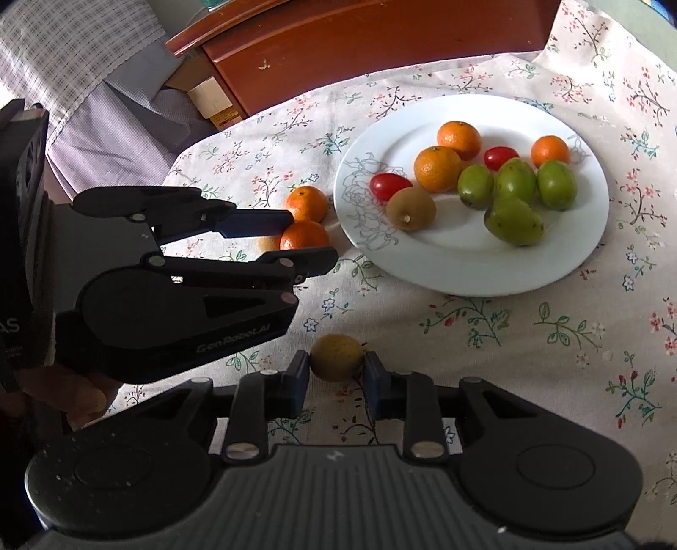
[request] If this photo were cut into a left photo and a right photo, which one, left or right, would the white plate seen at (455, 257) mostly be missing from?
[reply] Left
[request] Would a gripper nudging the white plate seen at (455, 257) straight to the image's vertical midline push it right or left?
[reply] Left
